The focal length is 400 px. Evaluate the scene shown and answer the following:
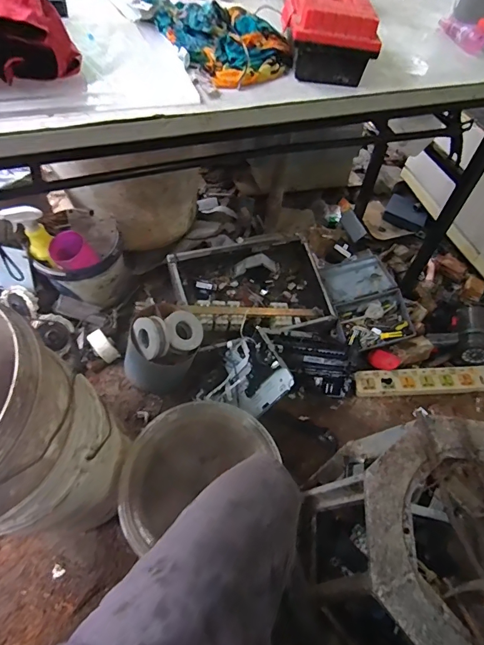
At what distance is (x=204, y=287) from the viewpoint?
1.182 meters

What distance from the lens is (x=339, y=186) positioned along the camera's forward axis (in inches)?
58.91

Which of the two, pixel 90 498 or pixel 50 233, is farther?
pixel 50 233

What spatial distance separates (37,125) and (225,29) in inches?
12.83

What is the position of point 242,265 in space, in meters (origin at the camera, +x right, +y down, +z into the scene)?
(0.003, -0.177, 1.231)

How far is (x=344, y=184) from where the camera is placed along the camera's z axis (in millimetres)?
1498

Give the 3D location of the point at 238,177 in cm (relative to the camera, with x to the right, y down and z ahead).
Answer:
(-1.2, -56.2, 154.9)

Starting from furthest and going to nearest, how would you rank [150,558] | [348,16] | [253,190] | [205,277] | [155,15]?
[253,190] → [205,277] → [155,15] → [348,16] → [150,558]

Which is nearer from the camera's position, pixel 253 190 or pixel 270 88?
pixel 270 88

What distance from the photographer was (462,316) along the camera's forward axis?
113.4 centimetres

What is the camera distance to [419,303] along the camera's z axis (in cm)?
120.2

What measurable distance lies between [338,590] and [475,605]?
205mm

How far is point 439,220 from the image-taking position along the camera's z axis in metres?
1.009

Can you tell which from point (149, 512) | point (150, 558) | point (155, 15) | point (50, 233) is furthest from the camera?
point (50, 233)

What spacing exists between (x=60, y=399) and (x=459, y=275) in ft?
4.024

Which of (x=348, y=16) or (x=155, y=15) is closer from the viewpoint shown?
(x=348, y=16)

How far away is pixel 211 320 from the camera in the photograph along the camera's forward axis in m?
1.090

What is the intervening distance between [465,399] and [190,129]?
991 millimetres

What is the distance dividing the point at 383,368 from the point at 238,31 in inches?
33.71

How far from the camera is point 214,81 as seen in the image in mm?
578

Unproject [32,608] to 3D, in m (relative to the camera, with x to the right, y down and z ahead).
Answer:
(-0.414, 0.569, 0.818)

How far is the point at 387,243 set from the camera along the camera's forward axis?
137.7cm

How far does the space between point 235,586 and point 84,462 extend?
322mm
